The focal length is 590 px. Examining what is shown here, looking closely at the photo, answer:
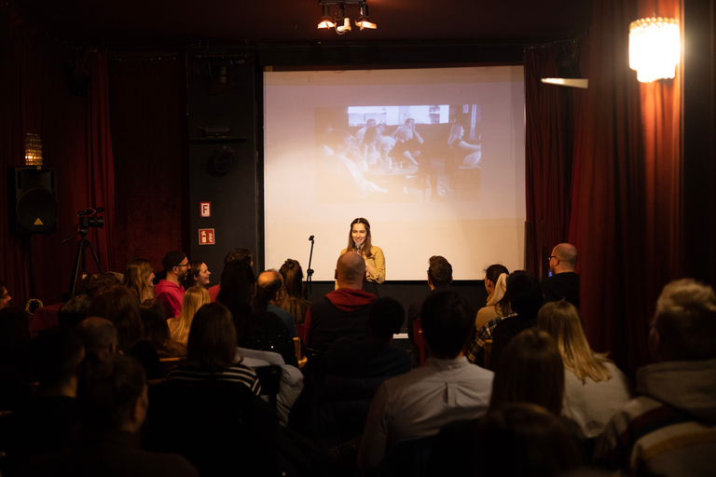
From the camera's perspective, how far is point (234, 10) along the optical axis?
591 cm

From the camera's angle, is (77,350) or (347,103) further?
(347,103)

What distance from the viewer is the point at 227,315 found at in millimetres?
2303

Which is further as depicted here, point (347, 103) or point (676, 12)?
point (347, 103)

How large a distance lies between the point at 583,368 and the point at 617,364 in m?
0.89

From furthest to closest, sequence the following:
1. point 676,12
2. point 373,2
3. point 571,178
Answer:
point 571,178 > point 373,2 > point 676,12

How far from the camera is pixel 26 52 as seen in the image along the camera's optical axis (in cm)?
577

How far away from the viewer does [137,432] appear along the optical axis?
5.61 feet

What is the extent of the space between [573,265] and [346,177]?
10.6 feet

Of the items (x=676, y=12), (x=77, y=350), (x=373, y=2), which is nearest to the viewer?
(x=77, y=350)

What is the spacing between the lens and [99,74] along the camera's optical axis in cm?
697

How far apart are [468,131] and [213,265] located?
3391mm

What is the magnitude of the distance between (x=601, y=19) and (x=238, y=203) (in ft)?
15.8

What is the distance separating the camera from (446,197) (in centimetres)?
698

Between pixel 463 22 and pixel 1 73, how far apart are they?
14.9 ft

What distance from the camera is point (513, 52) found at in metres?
6.91

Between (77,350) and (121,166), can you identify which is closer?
(77,350)

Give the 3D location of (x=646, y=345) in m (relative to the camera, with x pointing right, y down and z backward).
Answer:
(1.32, 0.49, -2.70)

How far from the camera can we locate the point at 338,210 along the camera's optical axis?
7047 millimetres

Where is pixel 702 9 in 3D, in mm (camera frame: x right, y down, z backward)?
(1392, -925, -2383)

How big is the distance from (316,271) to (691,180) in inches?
198

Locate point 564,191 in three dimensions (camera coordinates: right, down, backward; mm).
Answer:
(2399, -547, -6852)

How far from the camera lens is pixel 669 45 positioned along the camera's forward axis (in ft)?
8.00
